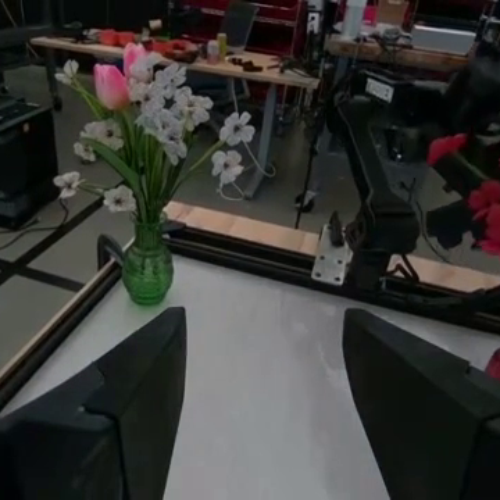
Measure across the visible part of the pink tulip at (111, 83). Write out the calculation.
Actual size ≈ 4.3 cm
Endpoints: (111, 65), (111, 110)
Size in the image = 110 − 65 = 45 px
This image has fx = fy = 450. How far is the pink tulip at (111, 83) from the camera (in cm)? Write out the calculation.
Depth = focal length × actual size / size in the image = 450 × 4.3 / 45 = 43.0 cm
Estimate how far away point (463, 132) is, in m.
0.475
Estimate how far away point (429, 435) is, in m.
0.070
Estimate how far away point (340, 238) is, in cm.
81.3
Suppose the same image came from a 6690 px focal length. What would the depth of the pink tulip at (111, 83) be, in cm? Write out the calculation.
Depth = focal length × actual size / size in the image = 6690 × 4.3 / 45 = 639.3 cm
